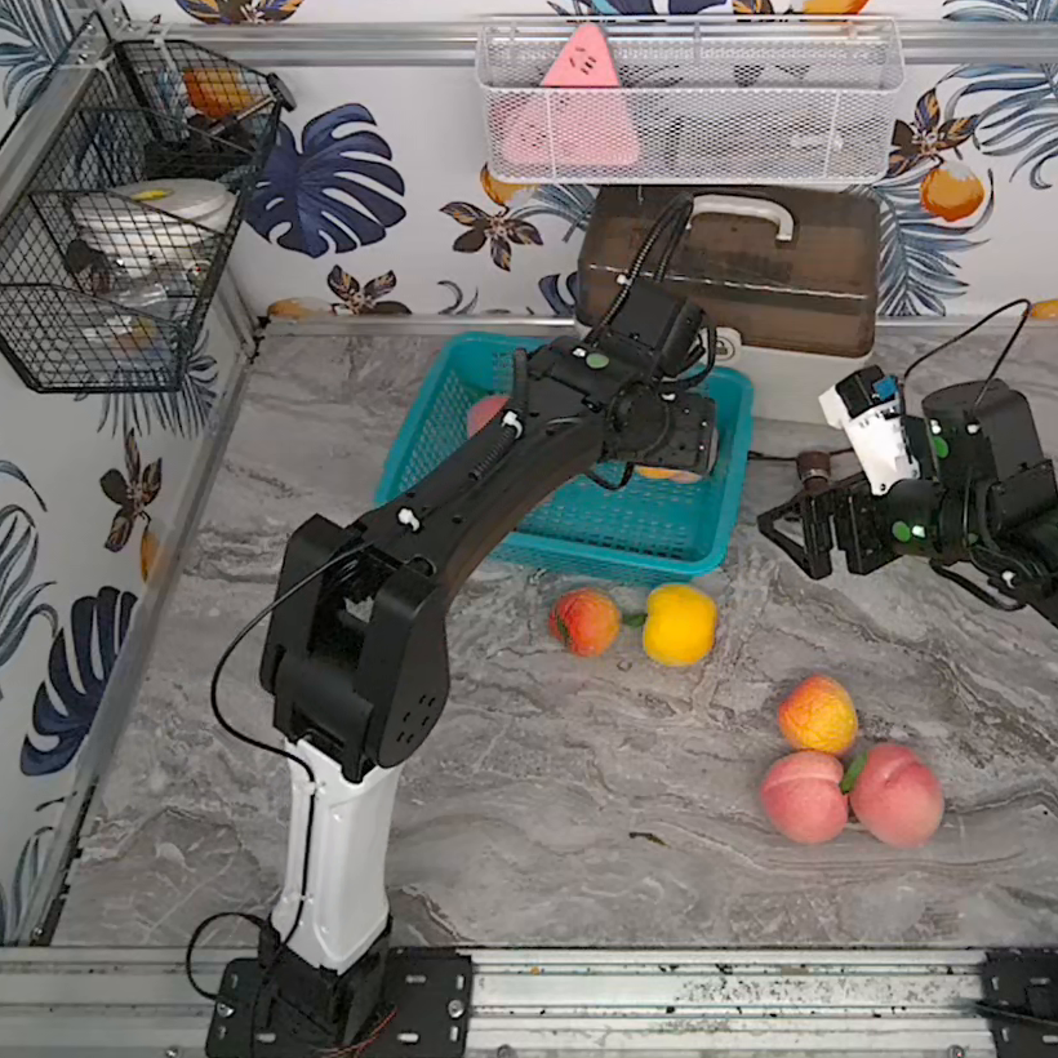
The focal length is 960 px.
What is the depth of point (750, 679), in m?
0.941
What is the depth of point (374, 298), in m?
1.265
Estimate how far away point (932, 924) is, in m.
0.803
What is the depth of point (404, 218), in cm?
116.3
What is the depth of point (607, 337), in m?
0.728
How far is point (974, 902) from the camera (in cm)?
81.7
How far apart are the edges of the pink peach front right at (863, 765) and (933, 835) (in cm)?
8.1
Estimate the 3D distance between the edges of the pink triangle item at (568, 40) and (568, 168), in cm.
11.6
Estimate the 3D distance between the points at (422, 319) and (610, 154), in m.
0.478
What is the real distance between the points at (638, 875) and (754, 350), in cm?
53.2
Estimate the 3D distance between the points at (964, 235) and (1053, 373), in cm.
20.5
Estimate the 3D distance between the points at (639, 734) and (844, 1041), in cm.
29.5
